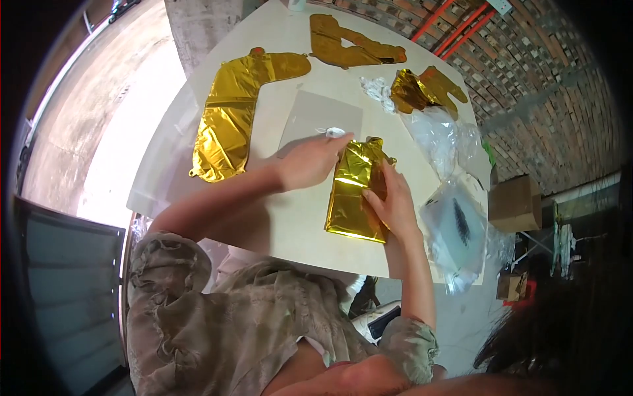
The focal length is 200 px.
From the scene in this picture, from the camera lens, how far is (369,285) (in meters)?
1.19

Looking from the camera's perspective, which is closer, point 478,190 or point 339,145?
point 339,145

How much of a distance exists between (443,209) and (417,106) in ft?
1.03

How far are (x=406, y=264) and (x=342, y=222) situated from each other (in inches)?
5.90

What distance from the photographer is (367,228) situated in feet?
1.31

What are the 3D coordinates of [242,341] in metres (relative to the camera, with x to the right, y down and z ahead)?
(-0.094, 0.153, 0.187)

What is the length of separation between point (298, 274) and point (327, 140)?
36.1 cm

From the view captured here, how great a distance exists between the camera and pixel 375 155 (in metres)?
0.44

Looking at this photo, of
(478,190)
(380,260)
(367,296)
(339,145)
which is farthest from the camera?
(367,296)

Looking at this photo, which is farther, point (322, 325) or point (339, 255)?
point (339, 255)

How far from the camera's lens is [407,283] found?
0.36 metres

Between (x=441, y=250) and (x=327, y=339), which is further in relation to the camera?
(x=441, y=250)

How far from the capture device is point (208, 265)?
275mm

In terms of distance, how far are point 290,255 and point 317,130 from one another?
0.27 m

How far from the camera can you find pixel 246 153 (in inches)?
14.56

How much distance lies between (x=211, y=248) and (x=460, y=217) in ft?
3.79

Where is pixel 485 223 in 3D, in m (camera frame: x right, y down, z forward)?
(0.523, 0.042, 0.503)

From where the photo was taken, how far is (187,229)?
0.847ft

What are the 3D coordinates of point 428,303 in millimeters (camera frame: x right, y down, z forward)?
(214, 190, 344)

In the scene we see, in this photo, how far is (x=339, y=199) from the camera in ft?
1.30

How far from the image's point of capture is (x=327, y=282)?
1.854 ft

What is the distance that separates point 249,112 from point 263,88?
86mm

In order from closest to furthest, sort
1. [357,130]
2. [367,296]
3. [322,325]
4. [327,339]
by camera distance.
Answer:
[327,339] → [322,325] → [357,130] → [367,296]
